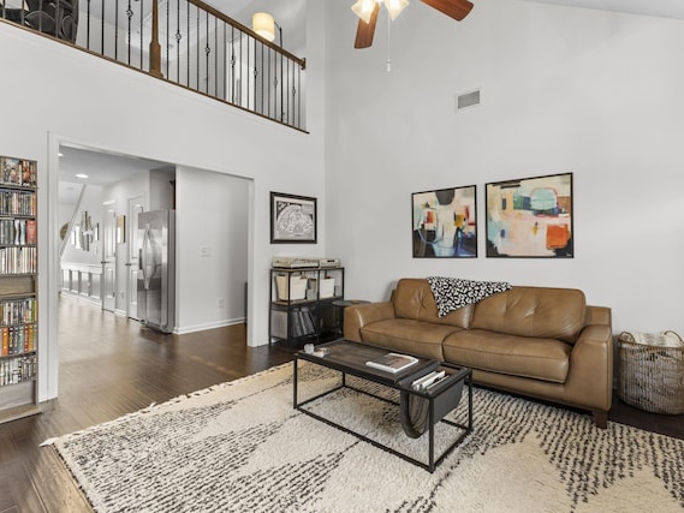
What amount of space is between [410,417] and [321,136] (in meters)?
4.07

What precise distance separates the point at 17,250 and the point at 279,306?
2405 millimetres

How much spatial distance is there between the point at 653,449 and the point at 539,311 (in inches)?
46.6

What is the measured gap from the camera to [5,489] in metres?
1.75

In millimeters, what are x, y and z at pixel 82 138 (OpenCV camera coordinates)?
(-2072, -942, 2880)

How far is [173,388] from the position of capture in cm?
300

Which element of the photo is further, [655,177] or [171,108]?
[171,108]

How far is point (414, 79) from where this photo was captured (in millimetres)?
4096

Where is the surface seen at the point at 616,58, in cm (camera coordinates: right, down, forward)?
(227, -164, 286)

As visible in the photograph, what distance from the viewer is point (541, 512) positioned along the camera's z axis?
1.53 m

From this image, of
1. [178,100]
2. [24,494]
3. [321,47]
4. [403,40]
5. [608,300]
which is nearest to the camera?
[24,494]

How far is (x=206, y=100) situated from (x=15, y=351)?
2718mm

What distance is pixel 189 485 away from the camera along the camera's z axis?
175 cm

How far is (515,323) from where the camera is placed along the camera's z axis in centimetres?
306

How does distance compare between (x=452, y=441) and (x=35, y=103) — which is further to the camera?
(x=35, y=103)

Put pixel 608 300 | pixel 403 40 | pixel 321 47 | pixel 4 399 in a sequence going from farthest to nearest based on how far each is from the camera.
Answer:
pixel 321 47
pixel 403 40
pixel 608 300
pixel 4 399

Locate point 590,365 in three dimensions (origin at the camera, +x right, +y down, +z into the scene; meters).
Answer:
(1.63, 0.72, 2.27)

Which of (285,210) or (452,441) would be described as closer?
(452,441)

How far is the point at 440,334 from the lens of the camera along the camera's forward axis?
9.91 ft

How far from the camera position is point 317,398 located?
2695 millimetres

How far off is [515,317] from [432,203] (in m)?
1.53

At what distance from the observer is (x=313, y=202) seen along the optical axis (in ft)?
16.0

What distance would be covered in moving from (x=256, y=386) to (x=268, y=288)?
1569 millimetres
